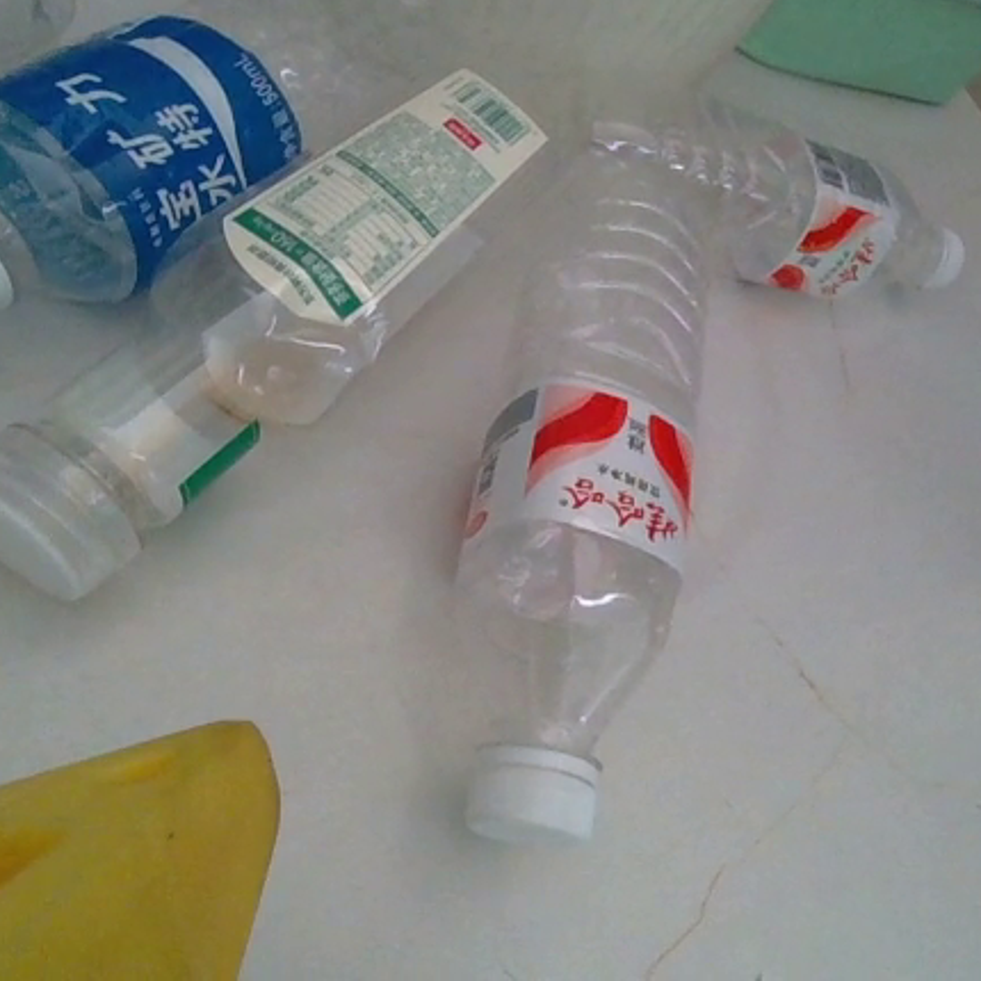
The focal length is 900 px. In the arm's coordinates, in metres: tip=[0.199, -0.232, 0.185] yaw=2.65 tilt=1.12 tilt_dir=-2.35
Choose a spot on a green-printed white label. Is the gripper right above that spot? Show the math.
Green-printed white label: pixel (331, 238)
Going straight down, the gripper lands at: (285, 917)
Gap right in the picture: about -0.032 m, after correcting for the viewing angle (in raw pixels, the point is right of the landing spot)
Gap up in the picture: about 0.155 m
Picture right, in the arm's axes = (cos(yaw), sin(yaw)) = (cos(2.65), sin(2.65)) = (-0.882, 0.472)
Picture up, in the arm's axes = (-sin(yaw), cos(yaw)) = (-0.472, -0.882)
Move = gap right * picture right + gap up * picture up = -0.032 * (-0.882, 0.472) + 0.155 * (-0.472, -0.882) = (-0.045, -0.152) m
Target = tip + move = (0.199, -0.232) + (-0.045, -0.152) = (0.154, -0.384) m
Distance to move = sqrt((-0.045)^2 + (-0.152)^2) = 0.159 m
Lined up (within 0.02 m)? 0.159 >= 0.02, so no
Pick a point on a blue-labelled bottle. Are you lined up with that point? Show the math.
Blue-labelled bottle: pixel (94, 153)
Going straight down, the gripper lands at: (285, 917)
Gap right in the picture: about -0.091 m
Gap up in the picture: about 0.160 m
Picture right, in the arm's axes = (cos(yaw), sin(yaw)) = (cos(2.65), sin(2.65)) = (-0.882, 0.472)
Picture up, in the arm's axes = (-sin(yaw), cos(yaw)) = (-0.472, -0.882)
Move = gap right * picture right + gap up * picture up = -0.091 * (-0.882, 0.472) + 0.160 * (-0.472, -0.882) = (0.005, -0.184) m
Target = tip + move = (0.199, -0.232) + (0.005, -0.184) = (0.204, -0.416) m
Distance to move = sqrt(0.005^2 + (-0.184)^2) = 0.184 m
Lined up (within 0.02 m)? 0.184 >= 0.02, so no
